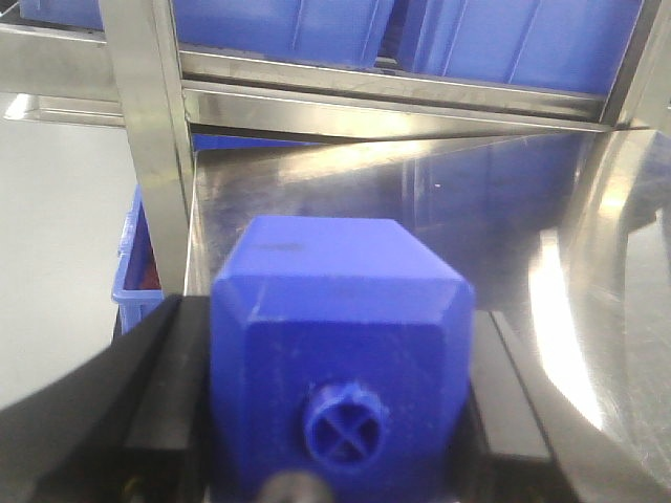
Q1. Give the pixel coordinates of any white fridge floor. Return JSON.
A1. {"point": null}

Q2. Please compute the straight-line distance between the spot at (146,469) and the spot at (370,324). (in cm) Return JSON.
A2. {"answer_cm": 3.5}

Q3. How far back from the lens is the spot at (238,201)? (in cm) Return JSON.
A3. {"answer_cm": 51.9}

